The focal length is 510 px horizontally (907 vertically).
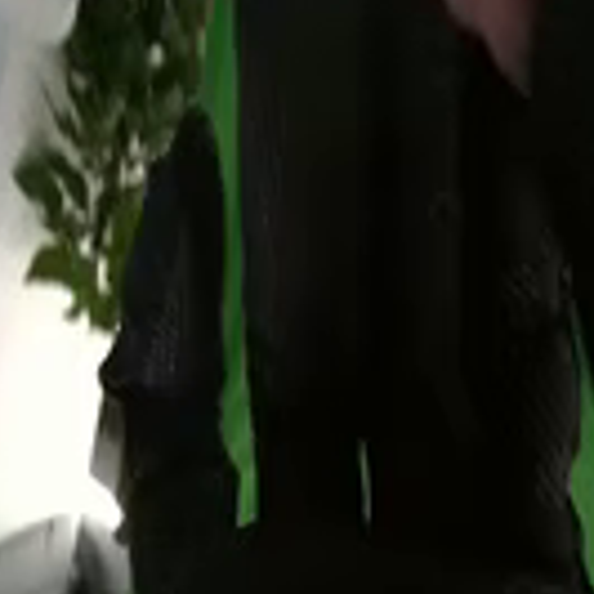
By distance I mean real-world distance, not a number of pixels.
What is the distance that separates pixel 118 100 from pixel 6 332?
2.892ft

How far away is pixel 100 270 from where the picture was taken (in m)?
2.630

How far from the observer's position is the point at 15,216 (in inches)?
102.87

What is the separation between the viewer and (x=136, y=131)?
2.558m

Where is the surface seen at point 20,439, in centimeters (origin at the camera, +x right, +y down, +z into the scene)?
(-148.1, 43.6, 293.3)

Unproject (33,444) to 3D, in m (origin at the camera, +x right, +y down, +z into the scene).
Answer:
(-1.448, 0.462, 3.007)

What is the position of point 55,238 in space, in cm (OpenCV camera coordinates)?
(-118.7, -16.3, 268.3)

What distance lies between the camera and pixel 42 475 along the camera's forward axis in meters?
3.113

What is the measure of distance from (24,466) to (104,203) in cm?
103.9

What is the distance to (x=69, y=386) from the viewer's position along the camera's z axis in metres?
3.141

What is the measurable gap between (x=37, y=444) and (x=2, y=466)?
196mm

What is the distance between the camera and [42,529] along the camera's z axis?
3.204 metres

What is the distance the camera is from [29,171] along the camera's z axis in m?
2.601

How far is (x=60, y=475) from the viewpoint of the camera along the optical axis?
3.232 metres

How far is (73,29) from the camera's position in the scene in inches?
101.08

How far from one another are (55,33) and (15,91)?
27.0 centimetres
